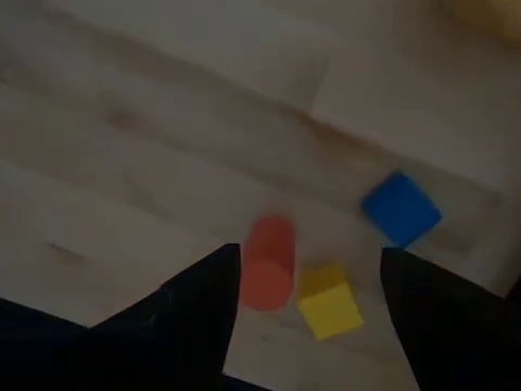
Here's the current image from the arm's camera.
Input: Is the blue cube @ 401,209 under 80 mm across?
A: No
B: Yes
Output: B
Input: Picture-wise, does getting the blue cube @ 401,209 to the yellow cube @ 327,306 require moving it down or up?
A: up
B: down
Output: B
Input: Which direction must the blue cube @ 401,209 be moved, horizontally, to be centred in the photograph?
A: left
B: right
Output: A
